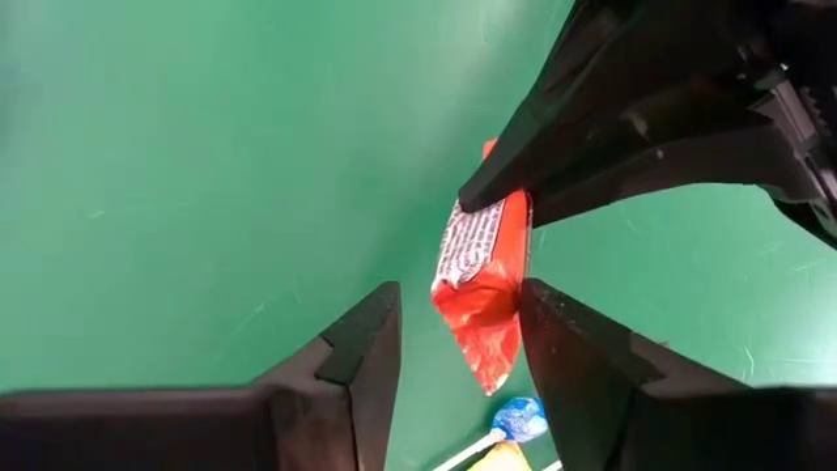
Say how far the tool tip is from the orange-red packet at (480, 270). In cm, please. About 1.3 cm.
